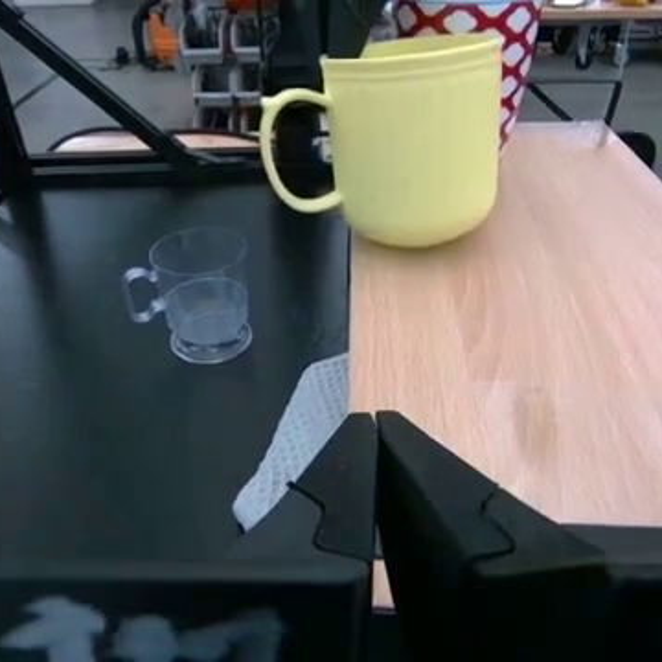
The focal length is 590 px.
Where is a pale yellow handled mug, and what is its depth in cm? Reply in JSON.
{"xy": [412, 136], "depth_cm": 26.8}
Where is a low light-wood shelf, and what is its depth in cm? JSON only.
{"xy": [605, 350], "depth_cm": 24.7}
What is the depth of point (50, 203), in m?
0.719
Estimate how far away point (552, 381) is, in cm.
23.3
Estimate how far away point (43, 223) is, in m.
0.679
